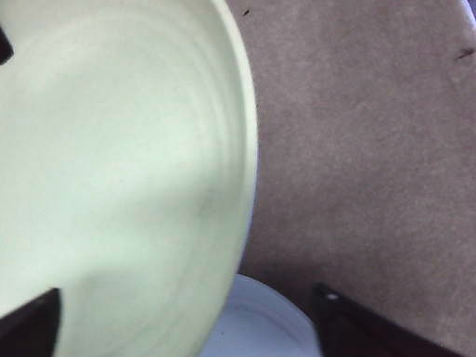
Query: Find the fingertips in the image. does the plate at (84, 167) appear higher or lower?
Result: In the image, the plate at (84, 167) appears higher than the fingertips.
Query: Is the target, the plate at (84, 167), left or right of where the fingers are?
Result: Left, judging by the image.
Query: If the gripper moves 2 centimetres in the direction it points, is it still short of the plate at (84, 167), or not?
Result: yes
